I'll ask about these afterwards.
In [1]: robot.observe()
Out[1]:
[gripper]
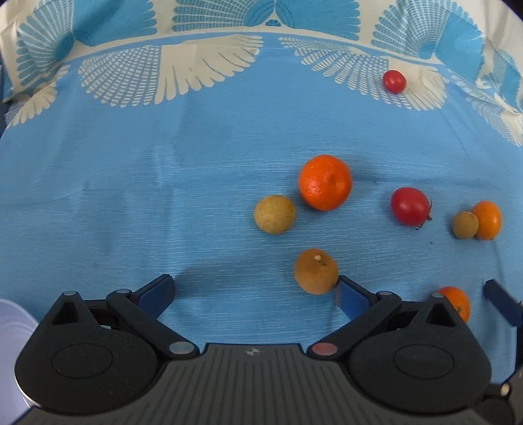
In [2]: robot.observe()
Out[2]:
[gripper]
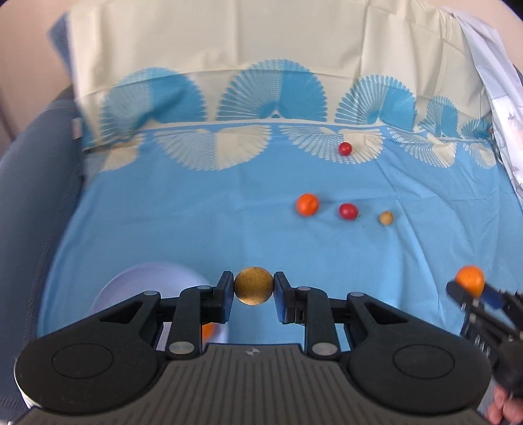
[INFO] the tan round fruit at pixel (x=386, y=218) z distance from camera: 39.0 cm.
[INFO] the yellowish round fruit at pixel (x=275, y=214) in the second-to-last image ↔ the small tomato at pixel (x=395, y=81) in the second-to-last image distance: 23.2 cm.
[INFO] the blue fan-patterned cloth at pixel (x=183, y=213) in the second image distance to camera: 40.6 cm.
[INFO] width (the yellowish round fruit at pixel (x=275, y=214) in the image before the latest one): 2.7 cm.
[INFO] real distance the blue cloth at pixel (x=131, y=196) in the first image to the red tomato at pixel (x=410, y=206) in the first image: 21.2 cm.
